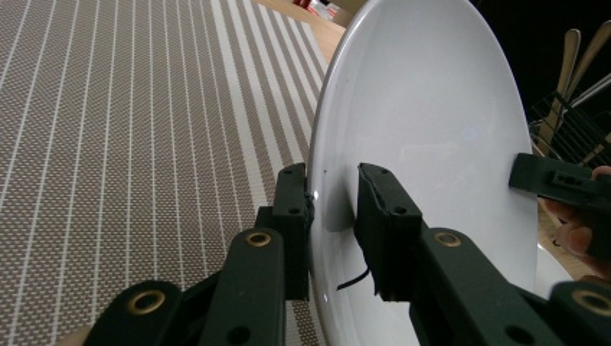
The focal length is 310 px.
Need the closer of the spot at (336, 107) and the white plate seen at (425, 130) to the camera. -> the spot at (336, 107)
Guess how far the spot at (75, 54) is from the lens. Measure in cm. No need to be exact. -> 21 cm
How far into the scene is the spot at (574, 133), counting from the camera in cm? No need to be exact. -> 46 cm
